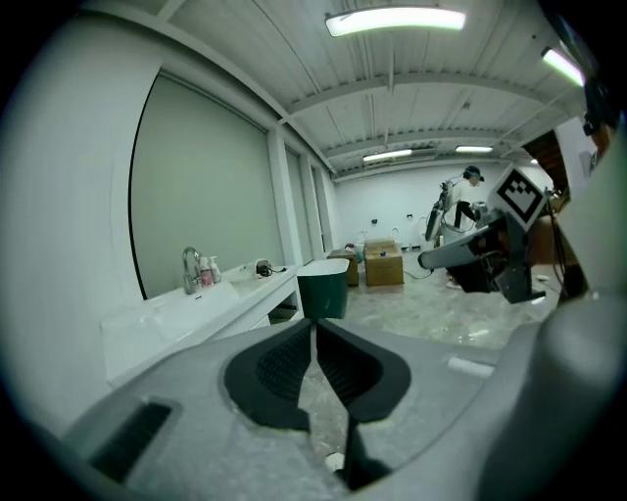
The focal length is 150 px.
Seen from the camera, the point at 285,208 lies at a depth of 1.86 m.
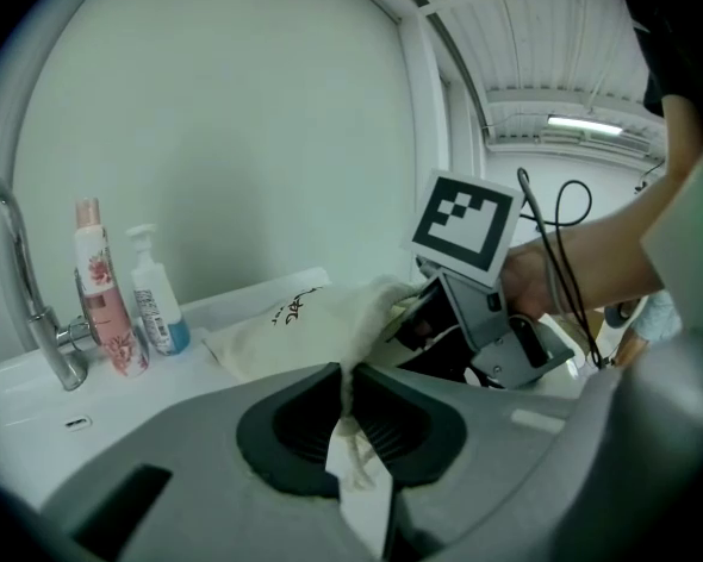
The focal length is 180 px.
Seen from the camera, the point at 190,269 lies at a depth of 0.32 m.
